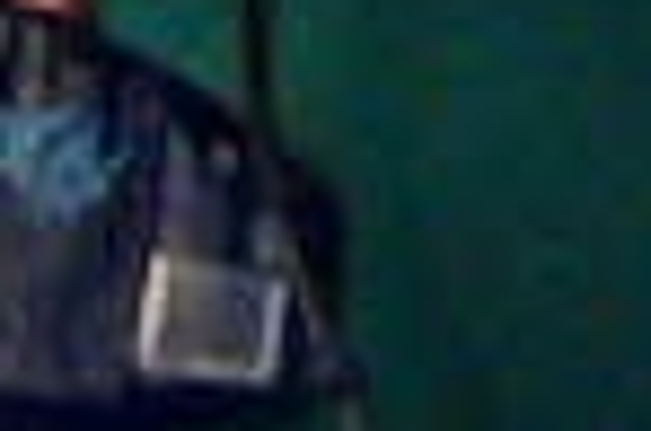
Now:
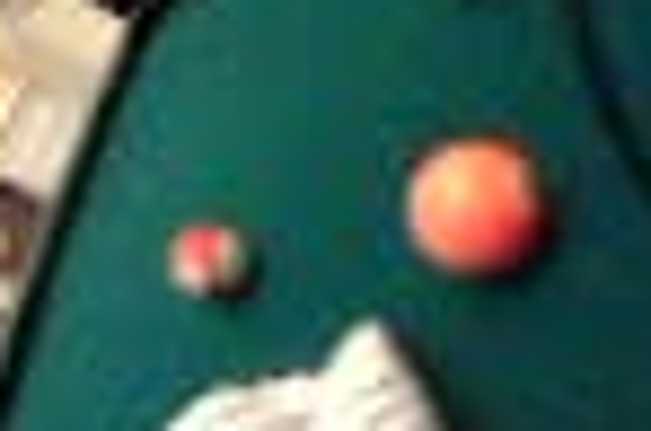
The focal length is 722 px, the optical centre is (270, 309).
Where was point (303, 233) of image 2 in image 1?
out of view
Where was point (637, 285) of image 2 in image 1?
[119, 25]
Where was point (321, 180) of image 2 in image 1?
hidden
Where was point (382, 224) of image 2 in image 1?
hidden
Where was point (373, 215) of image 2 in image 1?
hidden
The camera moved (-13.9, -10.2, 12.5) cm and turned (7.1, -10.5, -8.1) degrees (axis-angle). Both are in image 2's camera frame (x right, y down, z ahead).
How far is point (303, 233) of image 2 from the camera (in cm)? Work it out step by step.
Match in image 1: out of view, so can't triangulate
Depth by eye ~ 50.7 cm
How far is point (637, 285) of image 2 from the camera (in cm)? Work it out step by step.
Match in image 1: (119, 25)
Lens distortion: too large to triangulate
Depth by eye ~ 26.2 cm
